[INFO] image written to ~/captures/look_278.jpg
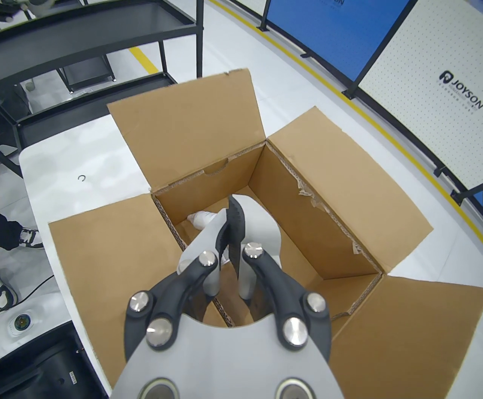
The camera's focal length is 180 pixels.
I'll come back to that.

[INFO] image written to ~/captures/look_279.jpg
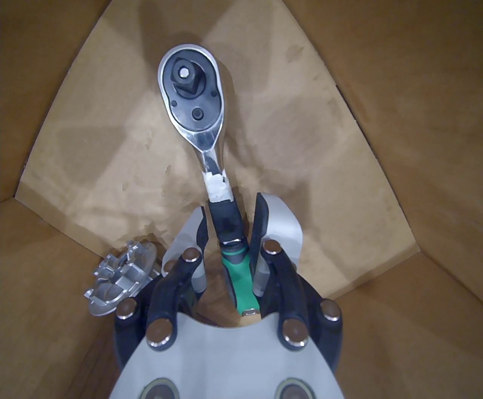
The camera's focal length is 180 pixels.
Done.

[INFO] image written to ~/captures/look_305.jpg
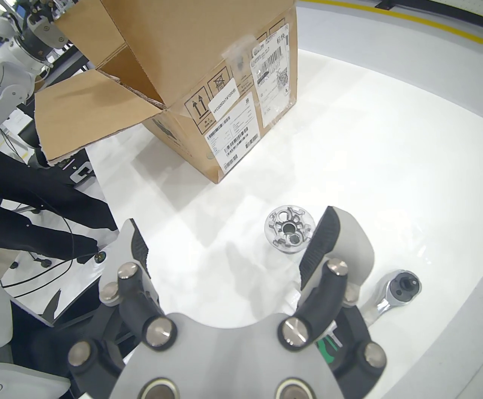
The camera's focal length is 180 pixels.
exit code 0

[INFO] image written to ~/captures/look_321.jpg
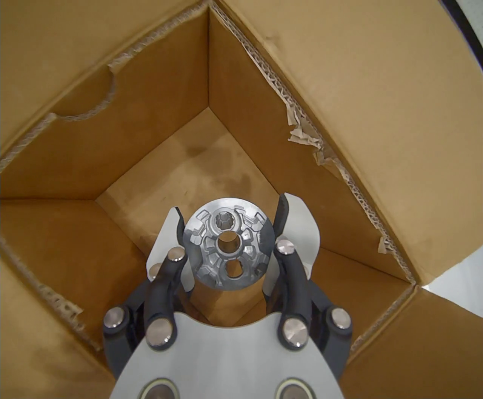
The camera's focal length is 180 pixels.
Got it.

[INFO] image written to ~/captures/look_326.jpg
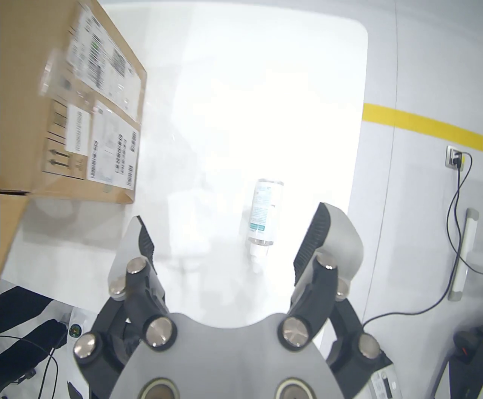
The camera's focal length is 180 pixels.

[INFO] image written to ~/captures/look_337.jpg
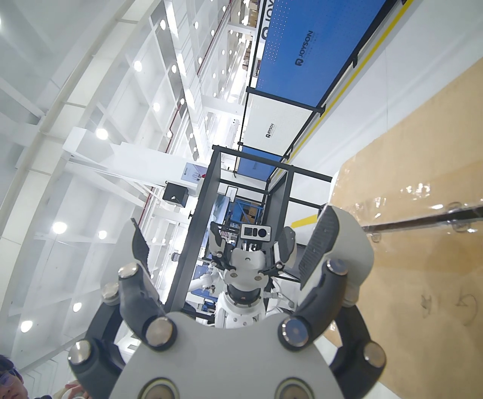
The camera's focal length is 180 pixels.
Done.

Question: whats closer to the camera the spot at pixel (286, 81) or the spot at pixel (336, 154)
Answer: The spot at pixel (336, 154).

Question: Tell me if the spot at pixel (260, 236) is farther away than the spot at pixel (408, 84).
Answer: No.

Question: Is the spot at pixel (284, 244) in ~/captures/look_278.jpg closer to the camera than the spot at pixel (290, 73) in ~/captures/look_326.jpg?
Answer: No.

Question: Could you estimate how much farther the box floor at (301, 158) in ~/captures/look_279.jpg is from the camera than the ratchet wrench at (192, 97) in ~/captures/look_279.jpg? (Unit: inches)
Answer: About 1.5 in.

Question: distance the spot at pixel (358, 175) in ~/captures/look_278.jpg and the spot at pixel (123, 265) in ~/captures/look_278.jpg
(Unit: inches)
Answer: About 15.0 in.

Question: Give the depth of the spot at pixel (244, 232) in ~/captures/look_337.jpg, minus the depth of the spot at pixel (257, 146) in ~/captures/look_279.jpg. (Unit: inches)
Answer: 10.1 in.

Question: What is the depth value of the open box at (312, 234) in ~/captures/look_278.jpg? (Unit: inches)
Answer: About 14.1 in.

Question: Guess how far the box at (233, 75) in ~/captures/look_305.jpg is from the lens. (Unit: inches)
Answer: About 8.9 in.

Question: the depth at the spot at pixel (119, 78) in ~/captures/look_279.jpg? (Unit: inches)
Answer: About 4.0 in.

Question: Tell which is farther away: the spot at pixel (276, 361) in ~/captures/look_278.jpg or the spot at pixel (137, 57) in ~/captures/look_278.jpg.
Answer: The spot at pixel (137, 57) in ~/captures/look_278.jpg.

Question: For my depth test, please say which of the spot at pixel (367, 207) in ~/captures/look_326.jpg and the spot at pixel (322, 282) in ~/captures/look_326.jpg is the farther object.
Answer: The spot at pixel (367, 207) in ~/captures/look_326.jpg.

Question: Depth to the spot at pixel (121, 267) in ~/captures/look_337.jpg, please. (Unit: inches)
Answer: About 3.2 in.

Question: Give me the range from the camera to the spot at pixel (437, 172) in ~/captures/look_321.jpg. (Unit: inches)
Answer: About 5.5 in.

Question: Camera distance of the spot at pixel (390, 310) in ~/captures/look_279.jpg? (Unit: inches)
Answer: About 6.2 in.

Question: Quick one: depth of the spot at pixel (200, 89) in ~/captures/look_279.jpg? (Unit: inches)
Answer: About 3.5 in.

